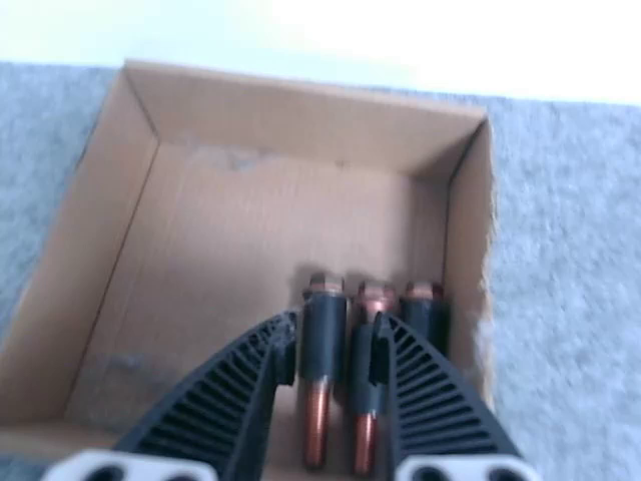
- How far is point (111,216) to the box floor at (231,251)? Give it in cm. Leave out the unit.
= 5.4
- Tell me the distance from the viewpoint to point (17,437). Give it in cm. Leave out the unit.
= 13.9
- Tell me how far into the scene point (343,203) sits, measured from the camera. Give it in cm. Leave out the unit.
= 22.7
- Check whether point (43,203) lies at a greater depth than point (125,391).
= Yes
- For this image, determine the depth of point (244,289). Give it in cm. Leave out the unit.
= 21.0
- Estimate the camera's range to the box floor at (231,251). Give it in cm. Leave out the unit.
= 21.7
- How far apart, point to point, are point (343,203) and point (244,289)? Give it in cm. Leave out the unit.
= 6.4
